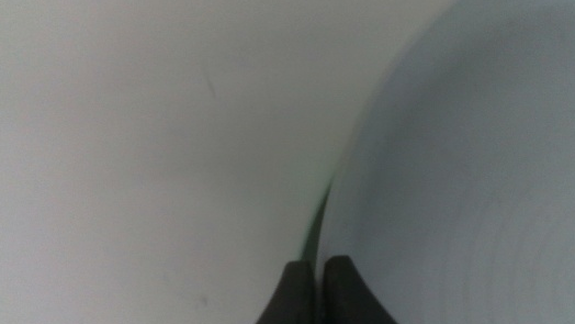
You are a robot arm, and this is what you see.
Prompt: How much distance separates the camera from the spot at pixel <61, 110>?
Response: 16 centimetres

Prompt: How much distance separates the camera from the spot at pixel <274, 196>?
Response: 17 centimetres

Prompt: How much distance separates the camera from the spot at pixel <180, 71>?
Response: 17 centimetres

Prompt: How much distance separates the camera from the spot at pixel <48, 42>?
Response: 16 centimetres

Prompt: How much distance separates the camera from the spot at pixel <88, 231>?
Response: 15 centimetres

